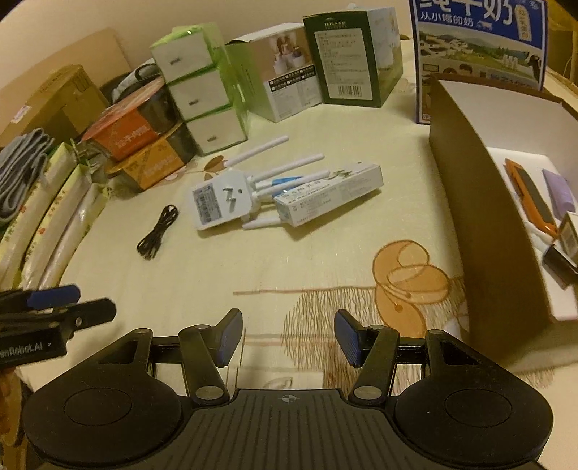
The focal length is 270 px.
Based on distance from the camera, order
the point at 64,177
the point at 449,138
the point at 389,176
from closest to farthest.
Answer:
the point at 449,138, the point at 389,176, the point at 64,177

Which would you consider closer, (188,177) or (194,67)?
(194,67)

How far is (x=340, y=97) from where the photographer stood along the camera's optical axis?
482mm

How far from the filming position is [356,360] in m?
0.10

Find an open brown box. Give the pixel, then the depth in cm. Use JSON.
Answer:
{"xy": [480, 216], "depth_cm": 17.8}

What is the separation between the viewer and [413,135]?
0.38 meters

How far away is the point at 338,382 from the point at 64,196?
0.59 meters

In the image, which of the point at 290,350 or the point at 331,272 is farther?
the point at 331,272

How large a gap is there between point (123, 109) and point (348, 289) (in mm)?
473

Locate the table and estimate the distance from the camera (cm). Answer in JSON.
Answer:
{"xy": [325, 260], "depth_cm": 27.8}

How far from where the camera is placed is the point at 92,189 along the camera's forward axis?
493 mm

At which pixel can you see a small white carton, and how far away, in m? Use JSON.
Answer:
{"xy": [327, 195], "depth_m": 0.281}

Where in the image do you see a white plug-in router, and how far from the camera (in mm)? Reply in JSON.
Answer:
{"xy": [220, 198], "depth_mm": 317}

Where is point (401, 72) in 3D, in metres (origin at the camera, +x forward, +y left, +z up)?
(0.544, -0.296, 0.463)

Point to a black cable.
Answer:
(158, 231)

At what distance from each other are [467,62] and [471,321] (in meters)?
0.37

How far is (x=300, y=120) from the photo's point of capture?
1.600 ft

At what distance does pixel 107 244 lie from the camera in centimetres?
41.4

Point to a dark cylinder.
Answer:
[561, 263]

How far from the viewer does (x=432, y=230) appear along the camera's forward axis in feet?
0.87

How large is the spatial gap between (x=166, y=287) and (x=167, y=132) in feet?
0.99

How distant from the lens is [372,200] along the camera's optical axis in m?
0.31

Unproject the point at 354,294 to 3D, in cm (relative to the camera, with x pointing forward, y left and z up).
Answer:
(24.5, -6.2, -4.1)
